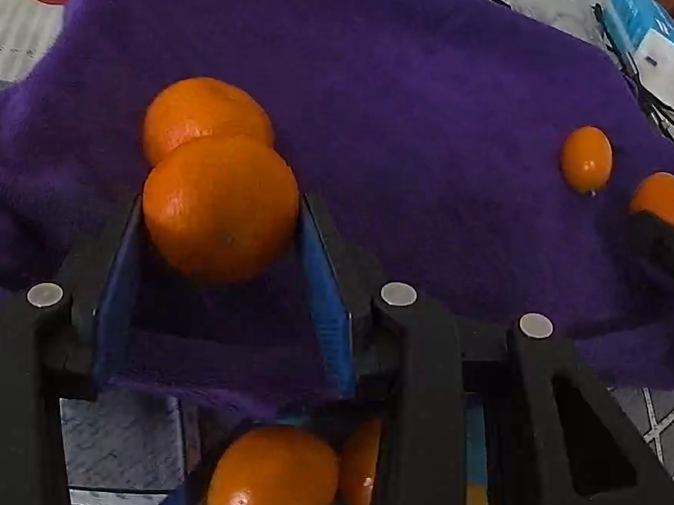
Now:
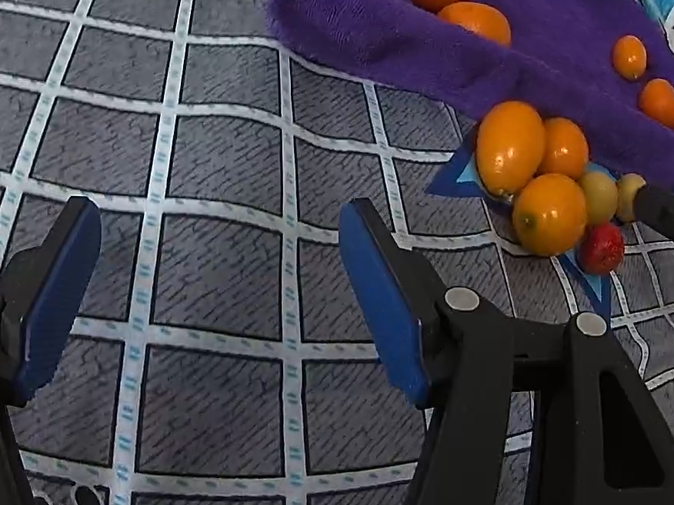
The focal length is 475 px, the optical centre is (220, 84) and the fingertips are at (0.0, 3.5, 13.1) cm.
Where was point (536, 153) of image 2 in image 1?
out of view
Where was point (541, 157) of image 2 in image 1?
out of view
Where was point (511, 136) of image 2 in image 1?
[257, 491]
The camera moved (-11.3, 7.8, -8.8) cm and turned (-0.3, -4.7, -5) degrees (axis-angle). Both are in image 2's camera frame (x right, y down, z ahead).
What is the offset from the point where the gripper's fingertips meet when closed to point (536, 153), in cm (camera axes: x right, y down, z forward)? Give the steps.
In image 1: out of view, so can't triangulate
Depth ≈ 16.2 cm
Right of the camera ≈ 13.0 cm
Down from the camera ≈ 2.8 cm
From the fingertips = (right, down, depth) − fingertips = (13.0, 2.8, 16.2) − (0.0, 3.5, 13.1) = (13.0, -0.7, 3.1) cm
If I closed now, would that point be between the fingertips? no
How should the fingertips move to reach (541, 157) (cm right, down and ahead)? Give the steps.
In image 1: out of view, so can't triangulate
Depth ≈ 16.4 cm
Right of the camera ≈ 13.4 cm
Down from the camera ≈ 3.1 cm
From the fingertips = (right, down, depth) − fingertips = (13.4, 3.1, 16.4) − (0.0, 3.5, 13.1) = (13.4, -0.4, 3.3) cm
If I closed now, would that point be between the fingertips? no
